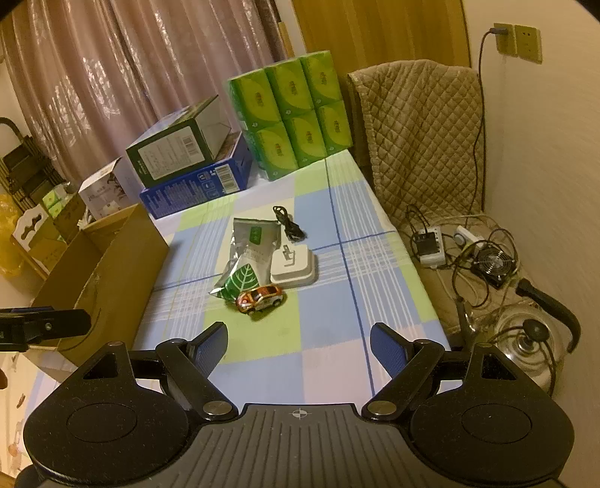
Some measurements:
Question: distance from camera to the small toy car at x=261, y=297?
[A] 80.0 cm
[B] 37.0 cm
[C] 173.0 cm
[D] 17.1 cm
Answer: [B] 37.0 cm

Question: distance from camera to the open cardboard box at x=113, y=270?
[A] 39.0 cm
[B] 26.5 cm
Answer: [A] 39.0 cm

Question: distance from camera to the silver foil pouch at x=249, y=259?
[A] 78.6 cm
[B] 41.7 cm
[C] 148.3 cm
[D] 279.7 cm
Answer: [B] 41.7 cm

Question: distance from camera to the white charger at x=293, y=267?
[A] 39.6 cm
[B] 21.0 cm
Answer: [A] 39.6 cm

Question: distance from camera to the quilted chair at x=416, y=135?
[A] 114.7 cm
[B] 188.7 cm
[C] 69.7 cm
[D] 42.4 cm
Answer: [C] 69.7 cm

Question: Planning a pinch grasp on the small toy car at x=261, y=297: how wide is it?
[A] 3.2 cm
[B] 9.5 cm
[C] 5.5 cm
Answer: [A] 3.2 cm

